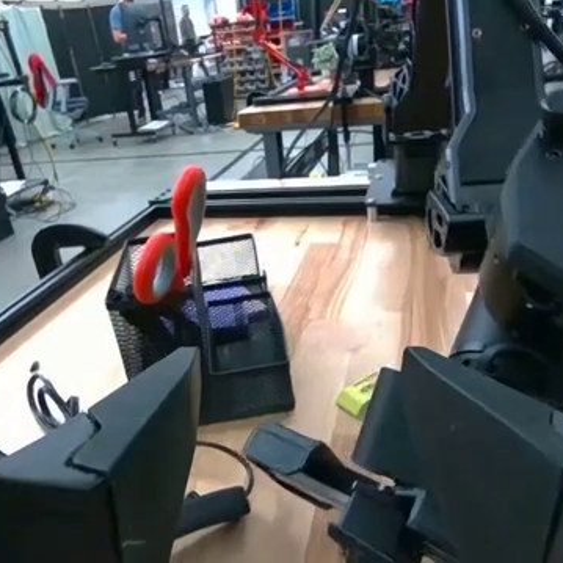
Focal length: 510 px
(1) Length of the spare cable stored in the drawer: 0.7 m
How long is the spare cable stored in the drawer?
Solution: The spare cable is 0.7 m long.
(2) Please say if the red-handled scissors at (168, 251) is on the left or right of the tool.
Solution: left
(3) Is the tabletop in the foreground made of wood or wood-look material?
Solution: Yes, the tabletop has a light wood-grain surface.
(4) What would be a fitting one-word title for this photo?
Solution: Workshop
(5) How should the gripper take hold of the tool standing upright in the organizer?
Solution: Grip it by its handle loops and lift it straight up so the blades clear the organizer.
